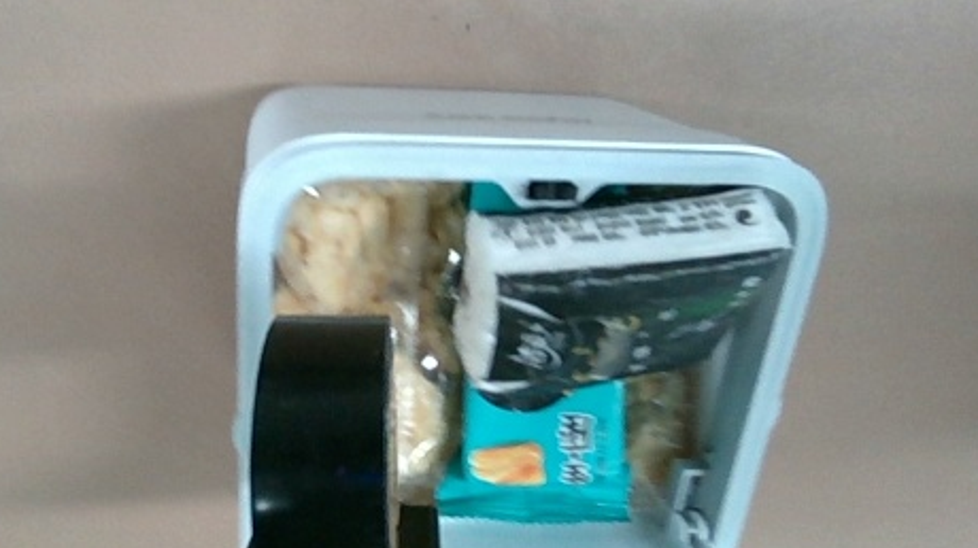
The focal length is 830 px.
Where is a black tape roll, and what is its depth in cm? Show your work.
Position in the image: (319, 417)
Edge pixels: (251, 482), (387, 481)
Apparent span = √((387 - 251)² + (482 - 481)²) = 136 px
True span ≈ 2.1 cm
Distance = focal length × true span / apparent span = 830 × 2.1 / 136 = 12.8 cm
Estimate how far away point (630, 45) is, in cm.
31.0
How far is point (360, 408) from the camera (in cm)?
12.9
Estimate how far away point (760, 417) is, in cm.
22.9
